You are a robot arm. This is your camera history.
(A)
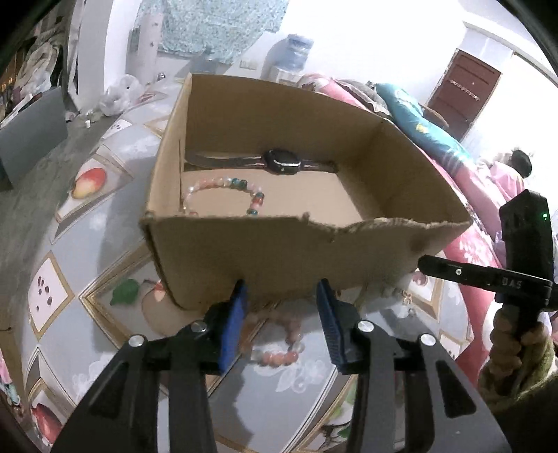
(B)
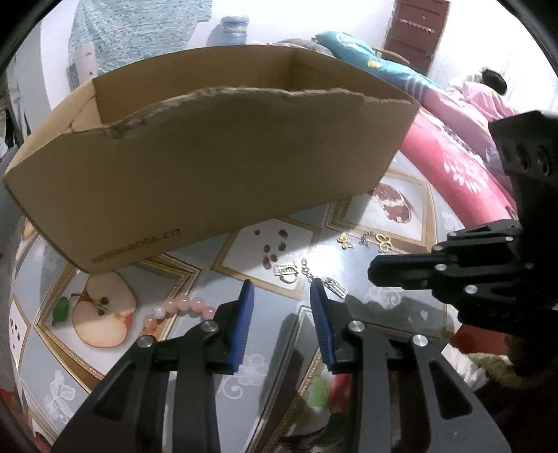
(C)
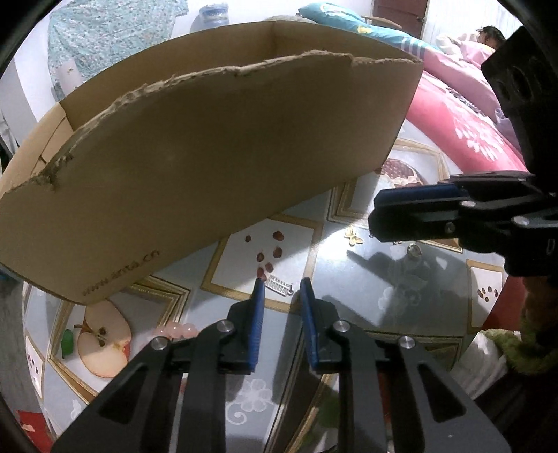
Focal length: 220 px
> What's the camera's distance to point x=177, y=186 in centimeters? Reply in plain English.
The distance between the lens and point x=177, y=186 is 8.4 centimetres.
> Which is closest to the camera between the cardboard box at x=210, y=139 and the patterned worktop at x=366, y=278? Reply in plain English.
Comparing the cardboard box at x=210, y=139 and the patterned worktop at x=366, y=278, the smaller distance from the camera belongs to the cardboard box.
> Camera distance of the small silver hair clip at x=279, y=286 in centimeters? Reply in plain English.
The small silver hair clip at x=279, y=286 appears at a camera distance of 12.6 centimetres.
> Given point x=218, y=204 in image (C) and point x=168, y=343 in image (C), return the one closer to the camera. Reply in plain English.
Between point x=218, y=204 in image (C) and point x=168, y=343 in image (C), the one that comes first in depth is point x=168, y=343 in image (C).
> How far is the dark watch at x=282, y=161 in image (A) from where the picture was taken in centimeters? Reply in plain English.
Along the camera's viewing axis, the dark watch at x=282, y=161 in image (A) is 27.8 centimetres out.
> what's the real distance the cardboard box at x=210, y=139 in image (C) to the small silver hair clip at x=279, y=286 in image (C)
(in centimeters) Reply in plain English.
The distance from the cardboard box at x=210, y=139 in image (C) to the small silver hair clip at x=279, y=286 in image (C) is 8.9 centimetres.
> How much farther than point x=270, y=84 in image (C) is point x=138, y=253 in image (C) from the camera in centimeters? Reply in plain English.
Point x=138, y=253 in image (C) sits deeper in the scene than point x=270, y=84 in image (C), by 3.9 centimetres.
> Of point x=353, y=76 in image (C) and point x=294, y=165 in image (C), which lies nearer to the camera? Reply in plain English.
Comparing point x=353, y=76 in image (C) with point x=294, y=165 in image (C), the nearer to the camera is point x=353, y=76 in image (C).
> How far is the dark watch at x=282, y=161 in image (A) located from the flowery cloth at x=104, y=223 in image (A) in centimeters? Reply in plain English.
The distance separating the dark watch at x=282, y=161 in image (A) and the flowery cloth at x=104, y=223 in image (A) is roughly 23.1 centimetres.
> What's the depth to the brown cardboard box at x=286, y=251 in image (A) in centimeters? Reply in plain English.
The range from the camera to the brown cardboard box at x=286, y=251 in image (A) is 10.7 centimetres.
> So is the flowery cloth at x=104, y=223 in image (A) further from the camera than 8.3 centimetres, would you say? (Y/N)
Y.
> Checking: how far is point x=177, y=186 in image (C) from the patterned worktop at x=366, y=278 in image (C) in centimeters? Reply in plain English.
Between point x=177, y=186 in image (C) and the patterned worktop at x=366, y=278 in image (C), the distance is 12.0 centimetres.
